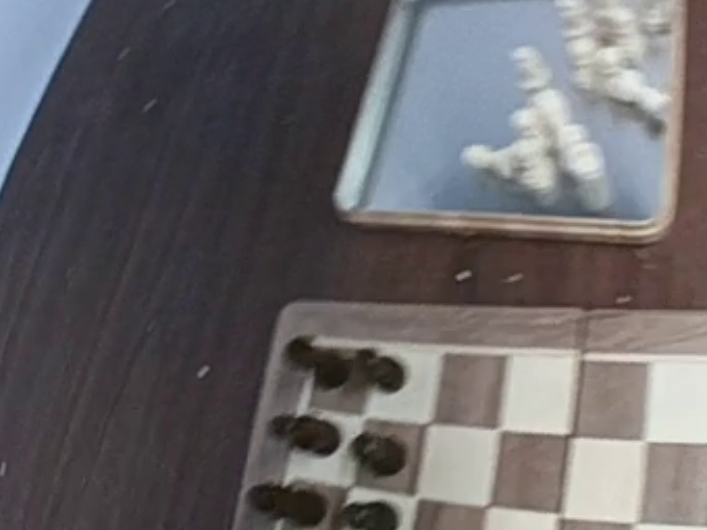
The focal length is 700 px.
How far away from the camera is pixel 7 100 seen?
0.59 metres

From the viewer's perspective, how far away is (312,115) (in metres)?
0.42

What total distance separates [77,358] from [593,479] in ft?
1.06

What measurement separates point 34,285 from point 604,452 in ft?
1.32

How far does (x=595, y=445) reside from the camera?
24.6cm

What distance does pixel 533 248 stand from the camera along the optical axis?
317 mm

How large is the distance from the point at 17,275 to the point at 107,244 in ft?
0.32

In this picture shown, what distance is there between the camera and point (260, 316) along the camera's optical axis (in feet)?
1.22

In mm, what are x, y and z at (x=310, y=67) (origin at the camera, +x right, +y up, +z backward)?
(-28, 125, -434)

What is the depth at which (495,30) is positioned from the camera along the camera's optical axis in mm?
379

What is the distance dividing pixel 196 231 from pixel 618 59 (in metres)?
0.26

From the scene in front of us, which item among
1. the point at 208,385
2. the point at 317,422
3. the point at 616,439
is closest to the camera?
the point at 616,439

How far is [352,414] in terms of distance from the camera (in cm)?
29.7

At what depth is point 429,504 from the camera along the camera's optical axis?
26.6 centimetres

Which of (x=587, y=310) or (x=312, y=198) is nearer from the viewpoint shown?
(x=587, y=310)

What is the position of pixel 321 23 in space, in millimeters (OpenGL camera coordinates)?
(-22, 160, -448)

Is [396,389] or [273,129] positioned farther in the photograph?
[273,129]

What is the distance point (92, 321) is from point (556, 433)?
304 millimetres

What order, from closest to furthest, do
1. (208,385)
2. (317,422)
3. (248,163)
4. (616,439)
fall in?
(616,439) → (317,422) → (208,385) → (248,163)

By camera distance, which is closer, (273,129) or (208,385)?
(208,385)

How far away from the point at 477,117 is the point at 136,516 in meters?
0.28

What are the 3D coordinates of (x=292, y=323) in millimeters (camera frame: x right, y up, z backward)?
(-29, -28, -331)

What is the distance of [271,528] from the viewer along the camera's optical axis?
0.29 metres
